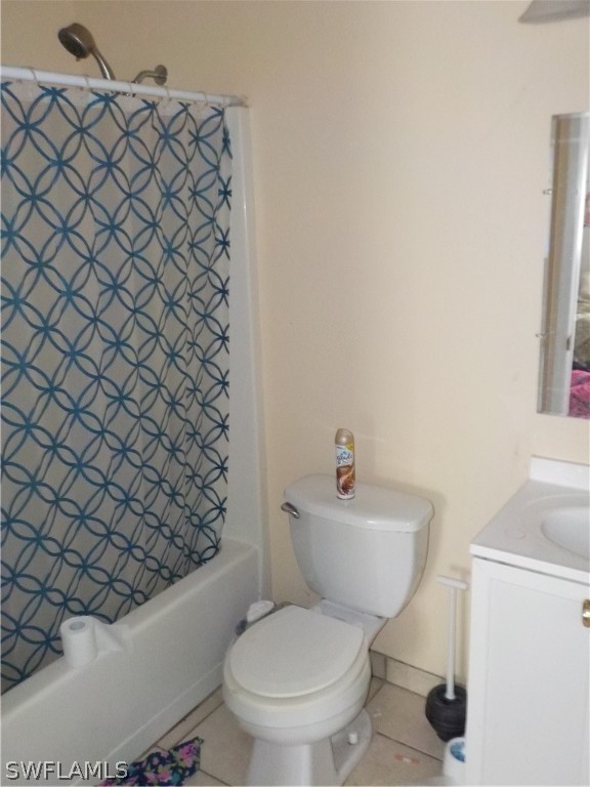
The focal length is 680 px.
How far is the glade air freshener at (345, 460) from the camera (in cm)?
201.5
